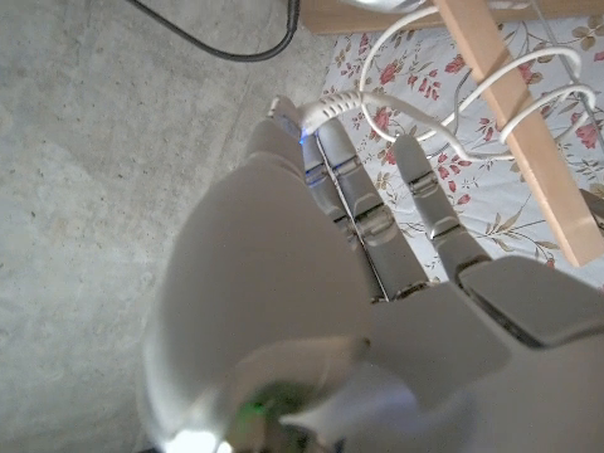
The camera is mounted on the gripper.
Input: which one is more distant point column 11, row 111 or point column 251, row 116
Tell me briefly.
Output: Point column 251, row 116 is farther.
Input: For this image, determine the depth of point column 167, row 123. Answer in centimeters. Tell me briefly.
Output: Estimated at 80.9 cm.
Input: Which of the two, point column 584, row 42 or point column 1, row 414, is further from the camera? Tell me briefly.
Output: Point column 1, row 414, I'd say.
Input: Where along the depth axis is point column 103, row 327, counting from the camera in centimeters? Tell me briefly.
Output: Approximately 90.8 cm.
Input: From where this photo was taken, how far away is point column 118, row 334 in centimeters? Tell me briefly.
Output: Maybe 93.9 cm.
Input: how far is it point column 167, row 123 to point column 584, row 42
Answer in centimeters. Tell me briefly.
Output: Best guess: 89.6 cm.
